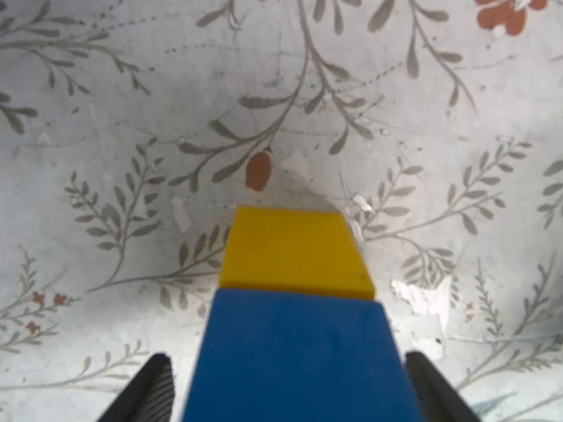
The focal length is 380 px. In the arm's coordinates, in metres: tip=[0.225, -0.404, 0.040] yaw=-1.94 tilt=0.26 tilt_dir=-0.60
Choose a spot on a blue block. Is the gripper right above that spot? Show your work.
Blue block: at (301, 416)
Spot straight below the gripper: (279, 310)
Gap right in the image ~ 0.000 m
Gap up in the image ~ 0.028 m (measured in the arm's xy plane; from this camera angle, the point appears below the landing spot)
Image right, in the arm's axes = (cos(yaw), sin(yaw)) = (cos(-1.94), sin(-1.94)) = (-0.361, -0.933)
Image up, in the arm's axes = (-sin(yaw), cos(yaw)) = (0.933, -0.361)
Move = gap right * image right + gap up * image up = 0.000 * (-0.361, -0.933) + 0.028 * (0.933, -0.361) = (0.026, -0.010) m
Goal = tip + move = (0.225, -0.404) + (0.026, -0.010) = (0.251, -0.414) m
Length of the move = sqrt(0.026**2 + (-0.010)**2) = 0.028 m
Lined up (within 0.02 m)? 0.028 >= 0.02, so no
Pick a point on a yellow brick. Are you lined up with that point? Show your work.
Yellow brick: at (293, 252)
Spot straight below the gripper: (279, 310)
Gap right in the image ~ 0.002 m
Gap up in the image ~ 0.031 m
Image right, in the arm's axes = (cos(yaw), sin(yaw)) = (cos(-1.94), sin(-1.94)) = (-0.361, -0.933)
Image up, in the arm's axes = (-sin(yaw), cos(yaw)) = (0.933, -0.361)
Move = gap right * image right + gap up * image up = 0.002 * (-0.361, -0.933) + 0.031 * (0.933, -0.361) = (0.028, -0.013) m
Goal = tip + move = (0.225, -0.404) + (0.028, -0.013) = (0.253, -0.417) m
Length of the move = sqrt(0.028**2 + (-0.013)**2) = 0.031 m
Lined up (within 0.02 m)? 0.031 >= 0.02, so no
